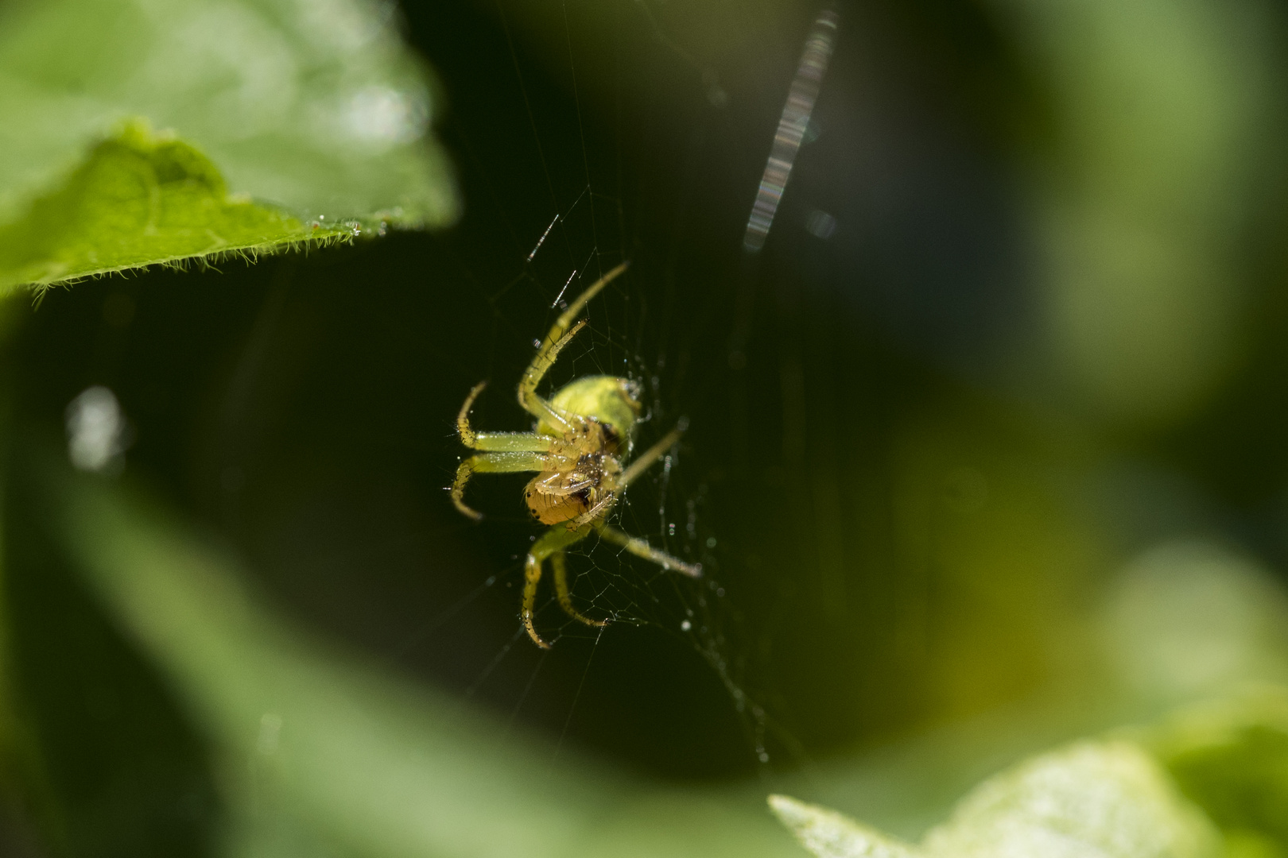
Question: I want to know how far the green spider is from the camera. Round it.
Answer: approx. 2 inches

